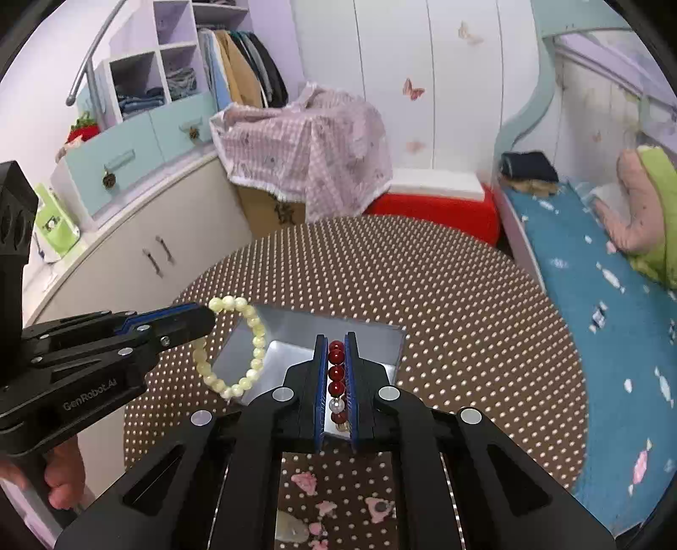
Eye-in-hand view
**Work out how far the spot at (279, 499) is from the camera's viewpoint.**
It's 16.3 cm away.

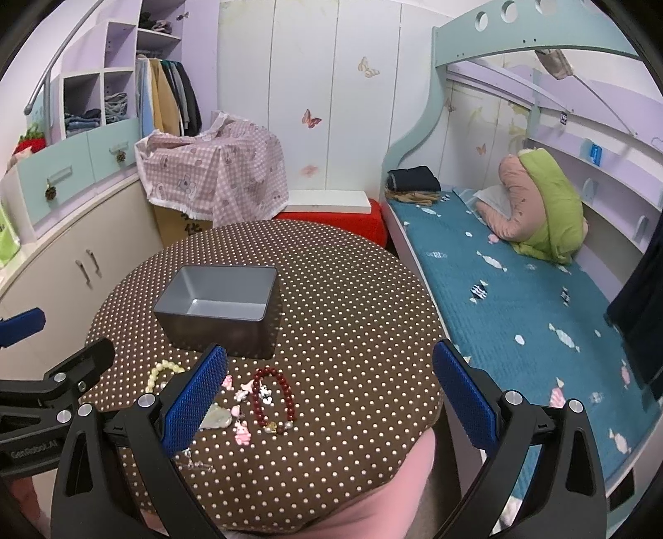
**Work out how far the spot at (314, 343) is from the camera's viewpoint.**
It's 31.5 cm away.

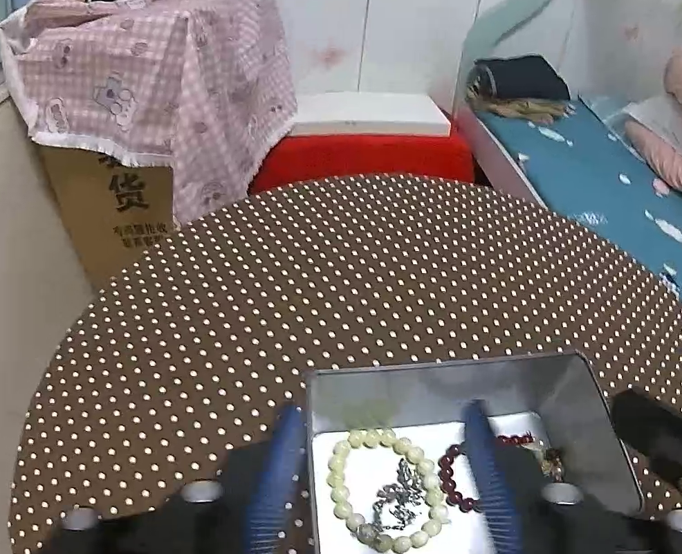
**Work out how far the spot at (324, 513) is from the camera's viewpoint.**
It's 20.0 cm away.

